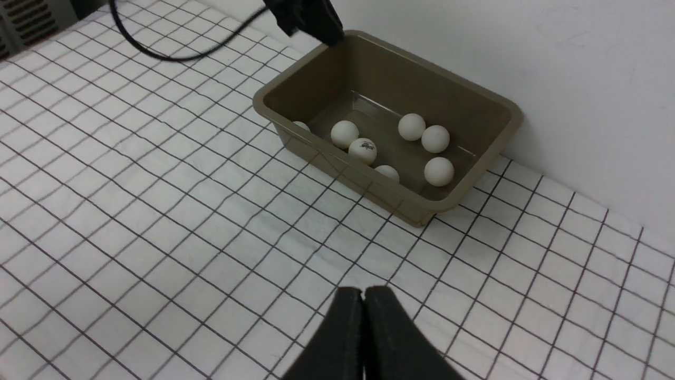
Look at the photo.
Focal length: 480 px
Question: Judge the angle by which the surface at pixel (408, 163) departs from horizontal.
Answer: 2 degrees

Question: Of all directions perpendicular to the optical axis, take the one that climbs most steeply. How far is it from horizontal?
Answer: 41 degrees

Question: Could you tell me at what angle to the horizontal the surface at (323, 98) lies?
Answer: 78 degrees

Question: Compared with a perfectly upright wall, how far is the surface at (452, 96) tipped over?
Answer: 3 degrees

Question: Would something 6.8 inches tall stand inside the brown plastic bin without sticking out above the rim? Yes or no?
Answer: no

